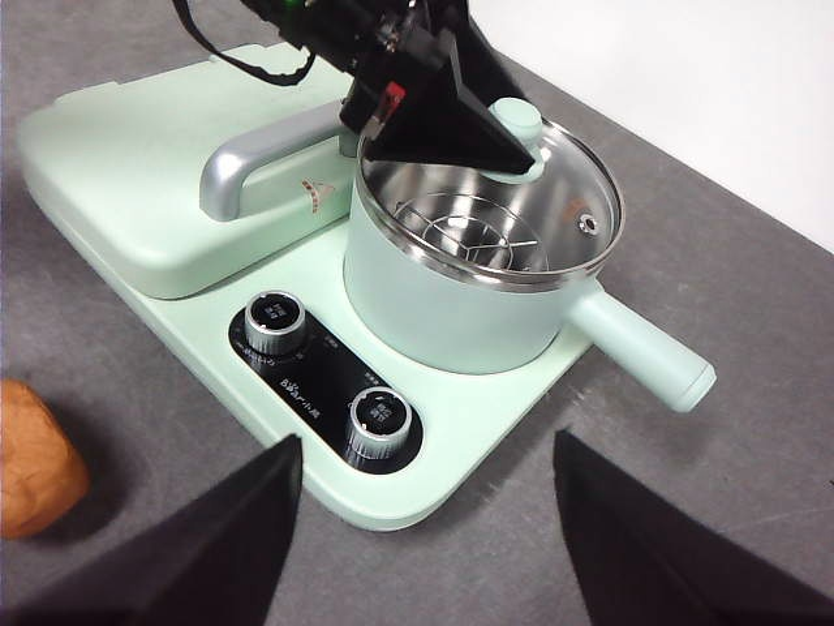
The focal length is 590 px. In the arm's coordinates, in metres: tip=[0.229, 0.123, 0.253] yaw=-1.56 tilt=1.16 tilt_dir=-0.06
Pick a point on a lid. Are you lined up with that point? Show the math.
Lid: pixel (471, 205)
Spot straight below the gripper: below the picture
Offset right in the picture ~ 0.048 m
Offset up in the picture ~ 0.256 m
Picture right, in the arm's axes = (cos(yaw), sin(yaw)) = (cos(-1.56), sin(-1.56)) = (0.011, -1.000)
Picture up, in the arm's axes = (-sin(yaw), cos(yaw)) = (1.000, 0.011)
Move = offset right * picture right + offset up * picture up = 0.048 * (0.011, -1.000) + 0.256 * (1.000, 0.011) = (0.257, -0.045) m
Target = tip + move = (0.229, 0.123) + (0.257, -0.045) = (0.486, 0.078) m
Distance to move = sqrt(0.257**2 + (-0.045)**2) = 0.261 m
Lined up (within 0.02 m)? 0.261 >= 0.02, so no
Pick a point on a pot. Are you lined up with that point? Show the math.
Pot: pixel (471, 264)
Spot straight below the gripper: below the picture
Offset right in the picture ~ 0.035 m
Offset up in the picture ~ 0.155 m
Picture right, in the arm's axes = (cos(yaw), sin(yaw)) = (cos(-1.56), sin(-1.56)) = (0.011, -1.000)
Picture up, in the arm's axes = (-sin(yaw), cos(yaw)) = (1.000, 0.011)
Move = offset right * picture right + offset up * picture up = 0.035 * (0.011, -1.000) + 0.155 * (1.000, 0.011) = (0.155, -0.033) m
Target = tip + move = (0.229, 0.123) + (0.155, -0.033) = (0.384, 0.090) m
Distance to move = sqrt(0.155**2 + (-0.033)**2) = 0.158 m
Lined up (within 0.02 m)? 0.158 >= 0.02, so no
